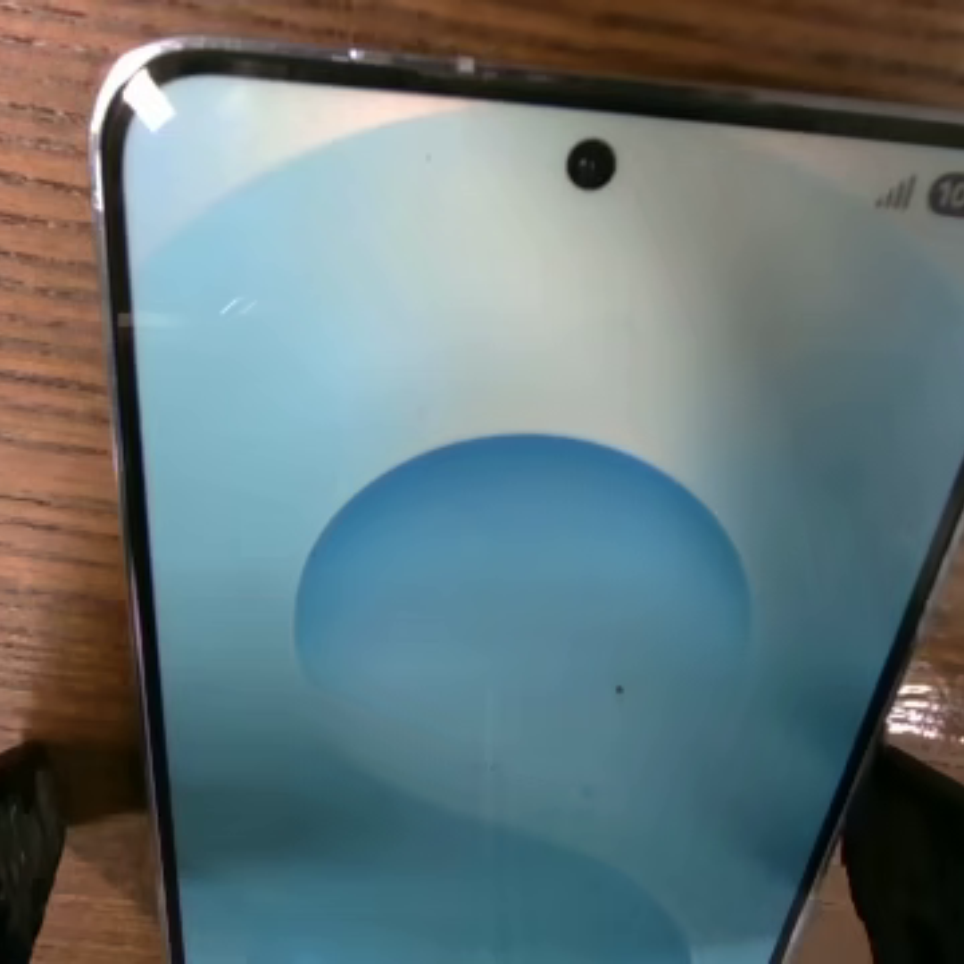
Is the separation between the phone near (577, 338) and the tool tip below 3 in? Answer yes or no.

yes

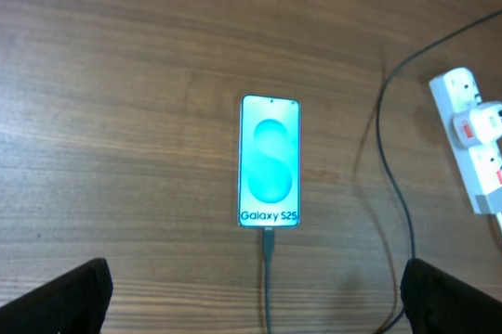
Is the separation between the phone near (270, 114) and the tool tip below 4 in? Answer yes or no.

no

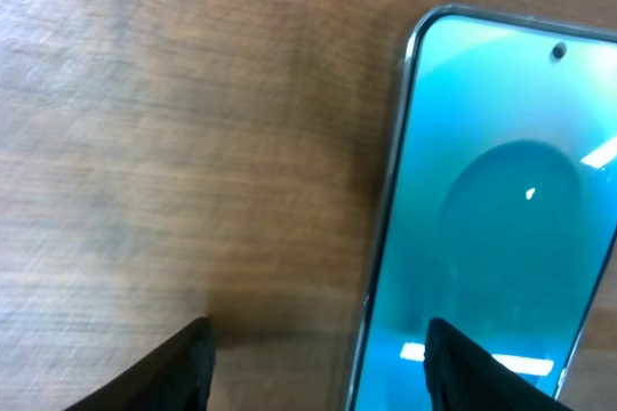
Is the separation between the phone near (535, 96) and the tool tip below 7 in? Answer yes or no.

yes

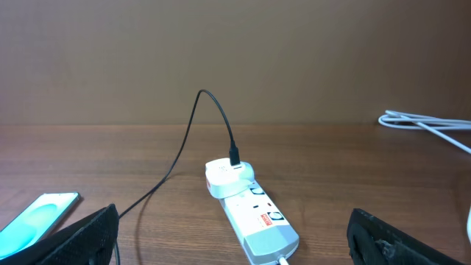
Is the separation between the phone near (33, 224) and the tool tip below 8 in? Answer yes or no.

no

